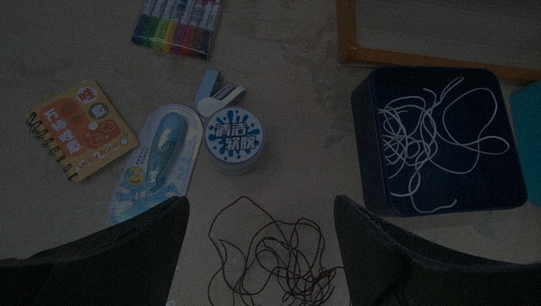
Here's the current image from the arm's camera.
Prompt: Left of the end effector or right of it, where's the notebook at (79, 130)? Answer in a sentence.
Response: The side of the gripper that the notebook at (79, 130) is on is the left.

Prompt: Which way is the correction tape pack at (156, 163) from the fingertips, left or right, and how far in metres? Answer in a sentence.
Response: The off-center distance of the correction tape pack at (156, 163) from the gripper centerline is 0.127 m left.

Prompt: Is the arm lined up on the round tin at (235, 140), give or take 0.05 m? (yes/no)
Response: No

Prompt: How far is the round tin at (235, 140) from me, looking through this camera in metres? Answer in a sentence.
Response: In this image, the depth of the round tin at (235, 140) is roughly 0.280 m.

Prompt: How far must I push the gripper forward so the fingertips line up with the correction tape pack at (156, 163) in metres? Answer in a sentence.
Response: Along the tool axis, the correction tape pack at (156, 163) sits beyond the tool tip by 0.123 m.

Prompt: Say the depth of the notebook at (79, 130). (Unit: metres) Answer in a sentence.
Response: The range from the camera to the notebook at (79, 130) is 0.315 m.

